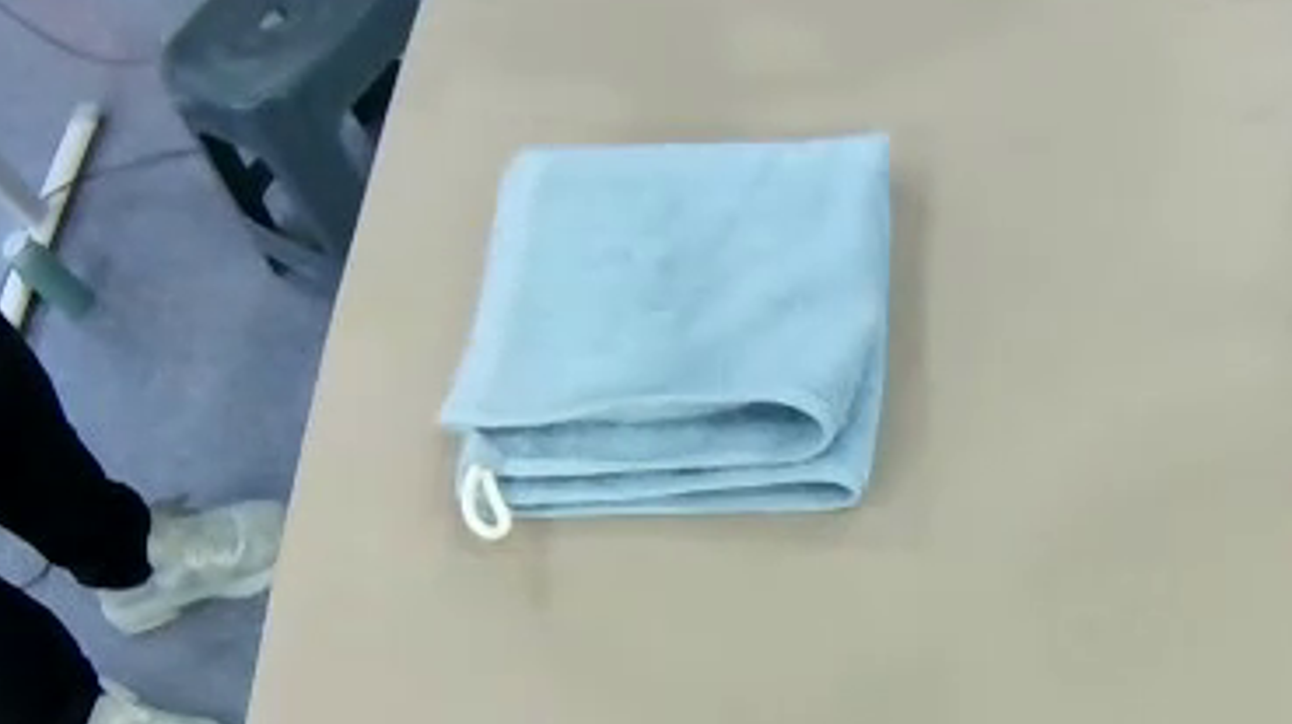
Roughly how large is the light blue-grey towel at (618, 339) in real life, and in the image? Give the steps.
Real size: about 17.7 cm
Edge pixels: (471, 344), (884, 330)
Size in pixels = sqrt((884 - 471)^2 + (344 - 330)^2) = 413 px
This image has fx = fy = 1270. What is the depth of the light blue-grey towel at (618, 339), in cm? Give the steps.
Depth = focal length * real size / size in pixels = 1270 * 17.7 / 413 = 54.4 cm
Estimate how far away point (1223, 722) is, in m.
0.44
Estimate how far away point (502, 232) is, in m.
0.56
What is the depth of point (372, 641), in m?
0.51
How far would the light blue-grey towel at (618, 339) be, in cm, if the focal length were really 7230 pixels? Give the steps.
Depth = focal length * real size / size in pixels = 7230 * 17.7 / 413 = 309.9 cm
